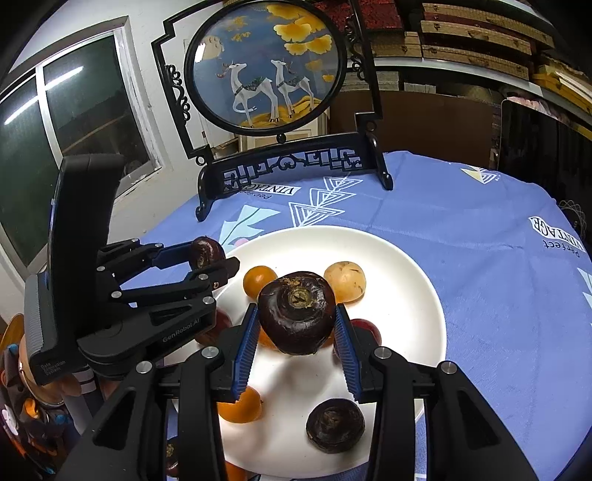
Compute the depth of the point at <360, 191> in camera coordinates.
15.5in
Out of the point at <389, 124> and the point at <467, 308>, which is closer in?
the point at <467, 308>
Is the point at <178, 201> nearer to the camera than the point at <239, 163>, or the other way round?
the point at <239, 163>
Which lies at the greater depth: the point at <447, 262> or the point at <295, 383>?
the point at <447, 262>
